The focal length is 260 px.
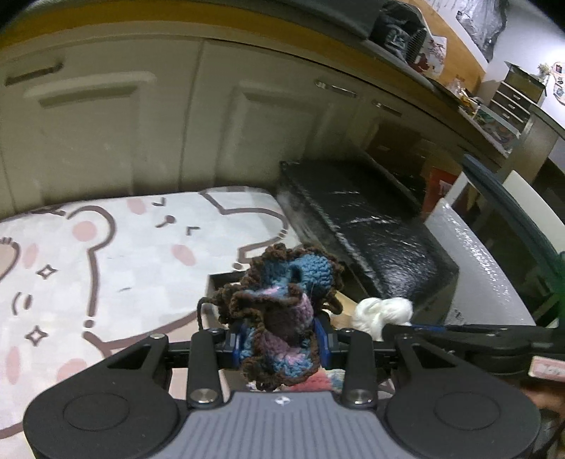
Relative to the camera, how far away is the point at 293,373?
0.102 metres

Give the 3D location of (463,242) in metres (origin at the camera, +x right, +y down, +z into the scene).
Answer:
(0.355, 0.009, 0.416)

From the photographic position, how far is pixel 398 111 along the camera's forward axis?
0.523 m

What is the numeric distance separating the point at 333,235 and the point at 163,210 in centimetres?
28.5

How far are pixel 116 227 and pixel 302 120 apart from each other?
0.392m

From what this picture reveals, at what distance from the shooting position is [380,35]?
17.19 inches

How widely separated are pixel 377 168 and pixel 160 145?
44.9 cm

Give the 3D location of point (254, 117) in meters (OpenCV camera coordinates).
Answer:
(-0.052, -0.219, 0.431)

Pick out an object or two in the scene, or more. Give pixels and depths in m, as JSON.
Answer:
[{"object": "bear-patterned mat", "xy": [106, 254], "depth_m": 0.313}]

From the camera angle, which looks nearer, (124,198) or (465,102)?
(124,198)

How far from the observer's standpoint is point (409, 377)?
0.197 feet

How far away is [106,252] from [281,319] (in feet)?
1.088

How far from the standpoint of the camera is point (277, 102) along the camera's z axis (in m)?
0.424

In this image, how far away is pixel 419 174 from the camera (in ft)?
2.239

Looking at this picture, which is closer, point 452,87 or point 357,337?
point 357,337

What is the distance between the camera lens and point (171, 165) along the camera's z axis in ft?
1.422

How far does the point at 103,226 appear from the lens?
1.123 ft

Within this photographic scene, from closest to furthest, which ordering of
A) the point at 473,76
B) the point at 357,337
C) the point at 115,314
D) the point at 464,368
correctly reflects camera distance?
1. the point at 464,368
2. the point at 357,337
3. the point at 115,314
4. the point at 473,76
